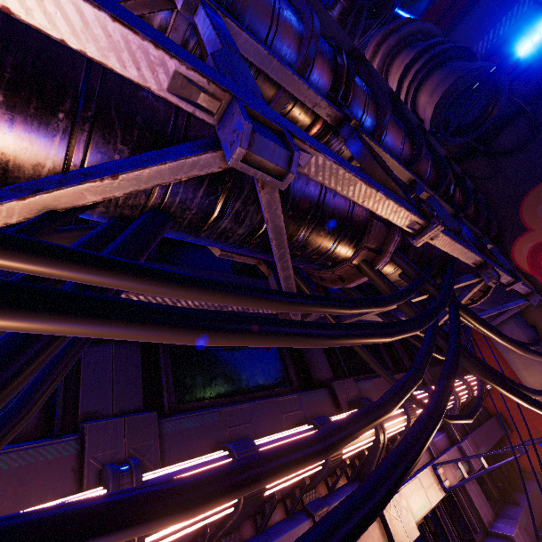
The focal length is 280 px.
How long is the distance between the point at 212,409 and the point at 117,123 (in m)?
4.45

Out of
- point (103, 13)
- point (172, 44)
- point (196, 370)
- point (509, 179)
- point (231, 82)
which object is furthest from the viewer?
point (509, 179)

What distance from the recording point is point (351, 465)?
20.8ft

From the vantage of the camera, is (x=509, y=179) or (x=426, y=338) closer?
(x=426, y=338)

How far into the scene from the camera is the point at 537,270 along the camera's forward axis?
10.5 metres

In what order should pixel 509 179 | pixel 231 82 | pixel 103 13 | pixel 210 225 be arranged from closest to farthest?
pixel 103 13, pixel 231 82, pixel 210 225, pixel 509 179

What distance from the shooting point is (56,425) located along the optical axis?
3615mm

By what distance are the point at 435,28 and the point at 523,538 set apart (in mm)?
18926

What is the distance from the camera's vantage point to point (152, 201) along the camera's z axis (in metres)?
2.05

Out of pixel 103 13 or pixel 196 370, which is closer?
pixel 103 13

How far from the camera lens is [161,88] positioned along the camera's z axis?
139cm

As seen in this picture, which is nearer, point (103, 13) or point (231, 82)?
point (103, 13)

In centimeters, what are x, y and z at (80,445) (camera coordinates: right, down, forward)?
(-235, 216, 353)

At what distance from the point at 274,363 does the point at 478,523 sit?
303 inches

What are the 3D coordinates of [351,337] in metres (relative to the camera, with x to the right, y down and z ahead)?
(0.45, 0.38, 1.58)

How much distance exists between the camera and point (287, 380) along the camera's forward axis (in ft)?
23.2

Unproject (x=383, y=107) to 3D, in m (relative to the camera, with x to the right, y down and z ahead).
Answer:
(1.98, -2.88, 5.03)

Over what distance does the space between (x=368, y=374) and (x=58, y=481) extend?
8102 mm

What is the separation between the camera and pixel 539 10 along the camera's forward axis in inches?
527

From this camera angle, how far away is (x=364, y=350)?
4.20 m

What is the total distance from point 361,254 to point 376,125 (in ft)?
9.72

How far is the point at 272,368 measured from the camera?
7035 mm

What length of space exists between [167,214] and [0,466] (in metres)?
3.39
